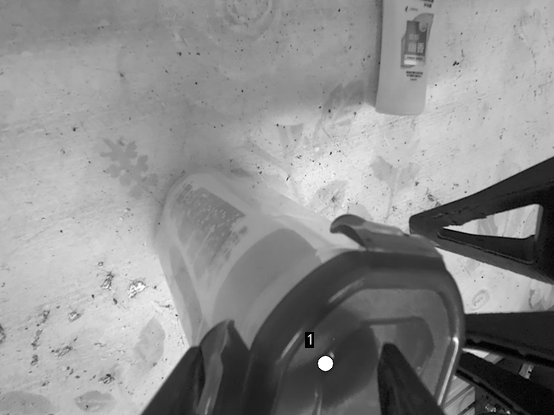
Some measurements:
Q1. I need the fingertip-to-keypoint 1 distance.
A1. 0.010 m.

